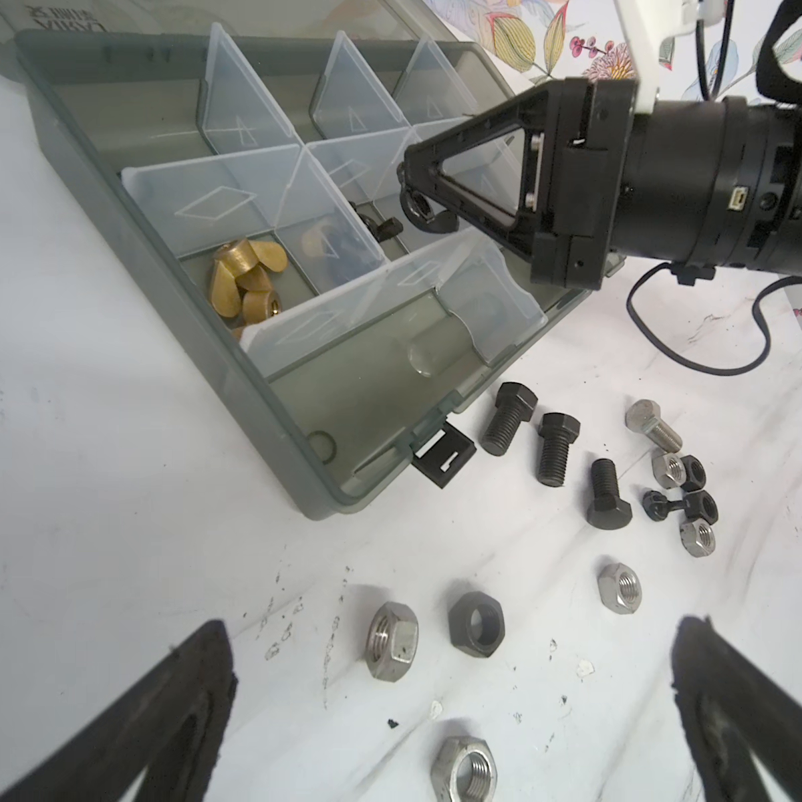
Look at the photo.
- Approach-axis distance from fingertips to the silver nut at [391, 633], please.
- 5.7 centimeters in the pointing direction.
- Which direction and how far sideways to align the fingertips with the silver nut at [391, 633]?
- It comes to 2.3 centimeters left.
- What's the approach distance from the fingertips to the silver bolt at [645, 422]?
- Estimated 23.2 centimeters.
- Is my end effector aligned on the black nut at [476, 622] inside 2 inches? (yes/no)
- No.
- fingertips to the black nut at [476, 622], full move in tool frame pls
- It's 1.2 centimeters right, 9.8 centimeters down and 8.1 centimeters forward in the gripper's frame.
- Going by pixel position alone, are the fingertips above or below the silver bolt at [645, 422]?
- The fingertips appear below the silver bolt at [645, 422] in the picture.
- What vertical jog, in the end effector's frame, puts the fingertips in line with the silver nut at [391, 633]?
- Shift 7.2 centimeters down.
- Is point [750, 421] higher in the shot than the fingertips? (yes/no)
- Yes.
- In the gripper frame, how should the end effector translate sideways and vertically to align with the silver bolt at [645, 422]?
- Move 14.9 centimeters right and 8.6 centimeters down.
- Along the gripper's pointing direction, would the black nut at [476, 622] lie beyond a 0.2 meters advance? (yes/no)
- No.
